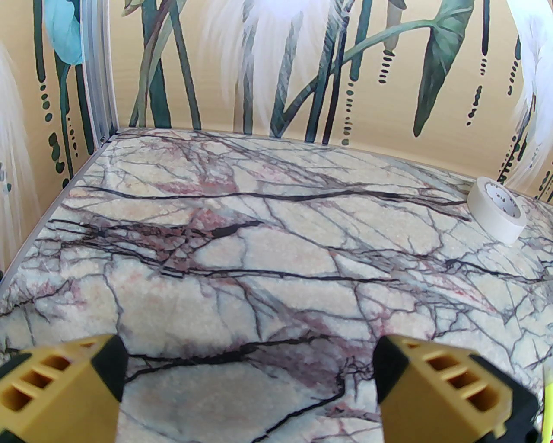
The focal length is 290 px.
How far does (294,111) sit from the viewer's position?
16.22 inches

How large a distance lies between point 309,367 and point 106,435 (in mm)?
144

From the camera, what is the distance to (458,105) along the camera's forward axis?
1.161 feet

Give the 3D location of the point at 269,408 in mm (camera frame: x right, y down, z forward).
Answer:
(12, 123, 149)

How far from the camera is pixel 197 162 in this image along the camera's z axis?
13.59 inches

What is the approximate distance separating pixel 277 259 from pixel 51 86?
1.203 feet

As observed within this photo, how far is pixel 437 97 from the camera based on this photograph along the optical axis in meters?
0.355

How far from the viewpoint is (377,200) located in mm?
317

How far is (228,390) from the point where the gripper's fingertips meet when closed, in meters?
0.095

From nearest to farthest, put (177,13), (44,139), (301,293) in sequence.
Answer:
(301,293) → (44,139) → (177,13)

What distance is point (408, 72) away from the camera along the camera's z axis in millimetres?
341

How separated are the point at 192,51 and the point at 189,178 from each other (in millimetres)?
200

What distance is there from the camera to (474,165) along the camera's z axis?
16.37 inches

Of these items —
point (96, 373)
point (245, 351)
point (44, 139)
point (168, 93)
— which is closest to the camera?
point (96, 373)

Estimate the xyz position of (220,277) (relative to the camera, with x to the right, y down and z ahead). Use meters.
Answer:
(-0.025, 0.052, 0.225)

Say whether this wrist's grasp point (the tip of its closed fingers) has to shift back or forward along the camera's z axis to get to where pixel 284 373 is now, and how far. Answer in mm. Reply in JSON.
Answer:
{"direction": "forward", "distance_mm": 77}

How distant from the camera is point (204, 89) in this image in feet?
1.323

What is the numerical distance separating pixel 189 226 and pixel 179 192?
0.053 metres

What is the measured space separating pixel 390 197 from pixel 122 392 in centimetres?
33.7

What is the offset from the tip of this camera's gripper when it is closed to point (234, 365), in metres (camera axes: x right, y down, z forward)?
(-0.006, 0.055, 0.080)

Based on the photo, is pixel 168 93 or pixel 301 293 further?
pixel 168 93

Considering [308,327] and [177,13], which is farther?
[177,13]

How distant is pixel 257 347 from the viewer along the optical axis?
0.600 feet

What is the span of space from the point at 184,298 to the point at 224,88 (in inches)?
12.37

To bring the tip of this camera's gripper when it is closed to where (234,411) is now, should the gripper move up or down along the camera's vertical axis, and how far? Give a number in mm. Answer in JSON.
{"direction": "down", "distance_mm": 78}

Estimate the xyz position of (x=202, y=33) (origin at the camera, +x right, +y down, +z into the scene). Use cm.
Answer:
(-6.8, -25.3, 34.6)

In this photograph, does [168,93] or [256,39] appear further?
[168,93]
